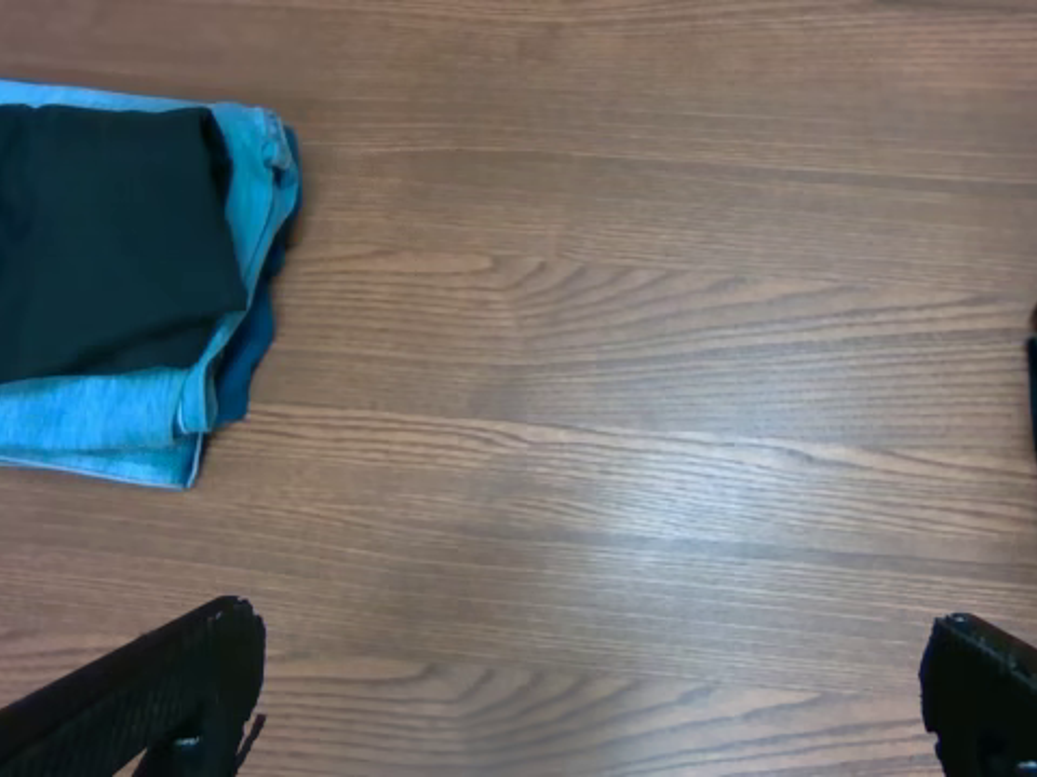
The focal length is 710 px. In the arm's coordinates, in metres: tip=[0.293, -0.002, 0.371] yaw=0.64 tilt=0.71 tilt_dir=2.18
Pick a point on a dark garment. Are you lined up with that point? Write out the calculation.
Dark garment: at (74, 277)
Where the gripper would land if lowered straight down: (577, 583)
Gap right in the image ≈ -0.291 m
Gap up in the image ≈ 0.167 m
Image right, in the arm's axes = (cos(yaw), sin(yaw)) = (cos(0.64), sin(0.64)) = (0.802, 0.597)
Image up, in the arm's axes = (-sin(yaw), cos(yaw)) = (-0.597, 0.802)
Move = gap right * image right + gap up * image up = -0.291 * (0.802, 0.597) + 0.167 * (-0.597, 0.802) = (-0.333, -0.040) m
Target = tip + move = (0.293, -0.002) + (-0.333, -0.040) = (-0.040, -0.042) m
Length of the move = sqrt((-0.333)^2 + (-0.040)^2) = 0.335 m
Lined up (within 0.02 m)? 0.335 >= 0.02, so no
